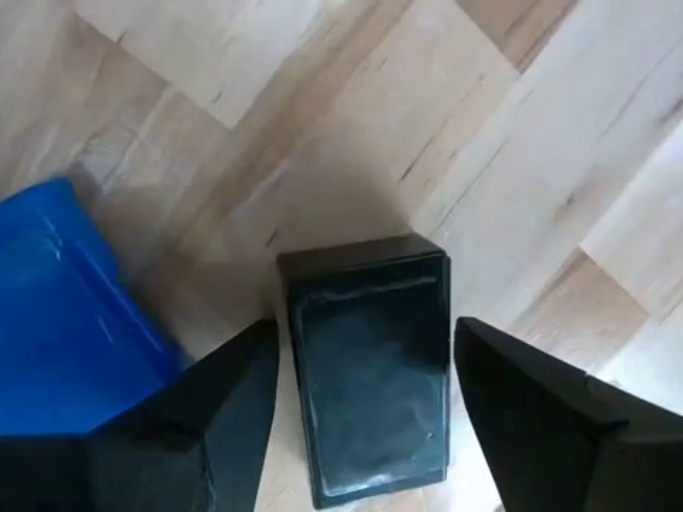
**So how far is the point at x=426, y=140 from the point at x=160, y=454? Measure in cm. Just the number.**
8.3

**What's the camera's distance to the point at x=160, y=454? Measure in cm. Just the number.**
4.6

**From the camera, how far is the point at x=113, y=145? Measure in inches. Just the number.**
3.4

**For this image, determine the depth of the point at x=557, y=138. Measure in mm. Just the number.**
112

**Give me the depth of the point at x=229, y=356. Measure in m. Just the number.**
0.082

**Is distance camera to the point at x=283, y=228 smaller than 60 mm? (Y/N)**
N

